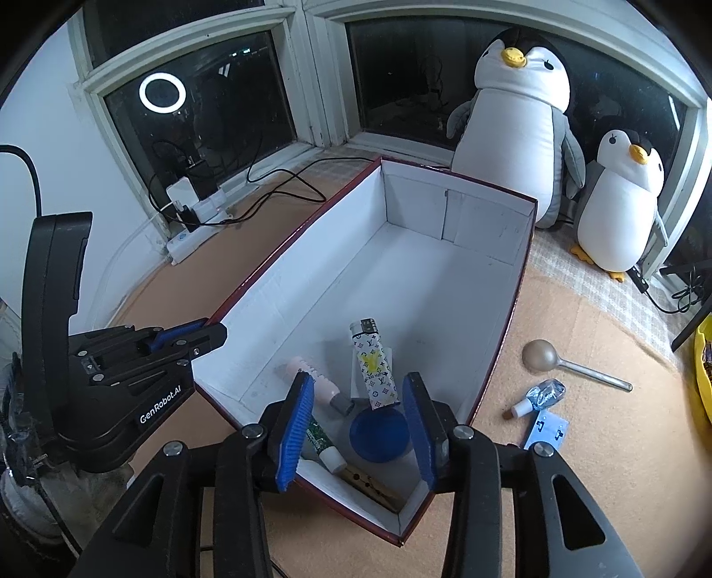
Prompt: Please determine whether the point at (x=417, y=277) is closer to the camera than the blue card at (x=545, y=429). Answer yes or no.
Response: No.

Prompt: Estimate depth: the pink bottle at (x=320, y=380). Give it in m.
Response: ~0.240 metres.

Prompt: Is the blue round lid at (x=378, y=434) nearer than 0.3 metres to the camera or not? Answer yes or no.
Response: Yes.

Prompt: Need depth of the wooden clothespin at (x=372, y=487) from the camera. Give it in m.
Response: ~0.189 metres.

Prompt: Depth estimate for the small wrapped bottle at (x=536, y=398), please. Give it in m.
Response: ~0.204 metres.

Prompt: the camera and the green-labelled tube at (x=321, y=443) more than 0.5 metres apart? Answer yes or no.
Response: No.

